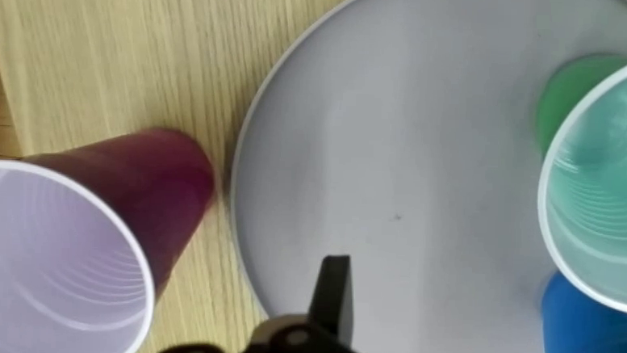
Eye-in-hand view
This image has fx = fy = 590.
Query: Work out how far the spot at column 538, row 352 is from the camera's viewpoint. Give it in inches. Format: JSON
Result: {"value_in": 13.2}
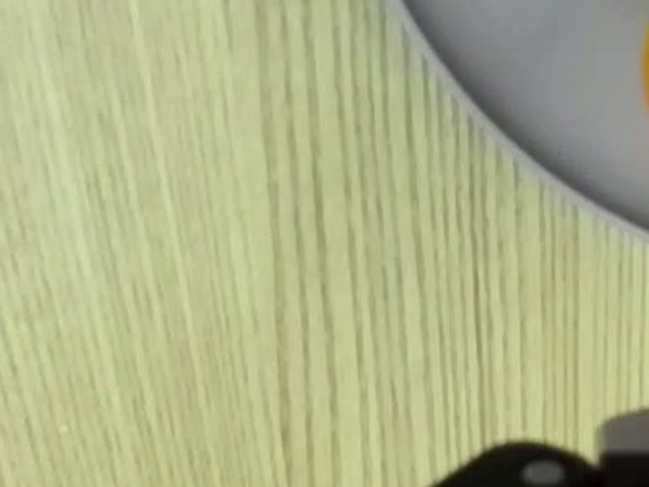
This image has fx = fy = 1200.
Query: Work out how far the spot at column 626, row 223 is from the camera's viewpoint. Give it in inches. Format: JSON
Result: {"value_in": 11.2}
